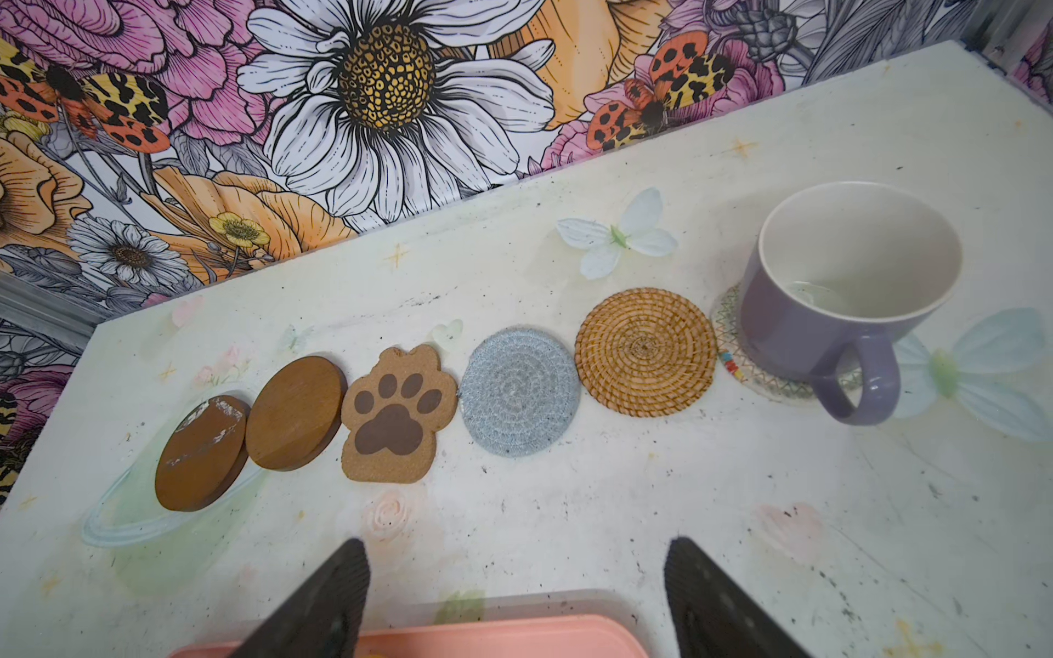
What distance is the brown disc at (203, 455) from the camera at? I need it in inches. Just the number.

14.7

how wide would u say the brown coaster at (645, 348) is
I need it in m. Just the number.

0.106

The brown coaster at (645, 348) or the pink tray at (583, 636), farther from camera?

brown coaster

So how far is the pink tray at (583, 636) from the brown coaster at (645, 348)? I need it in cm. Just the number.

18.9

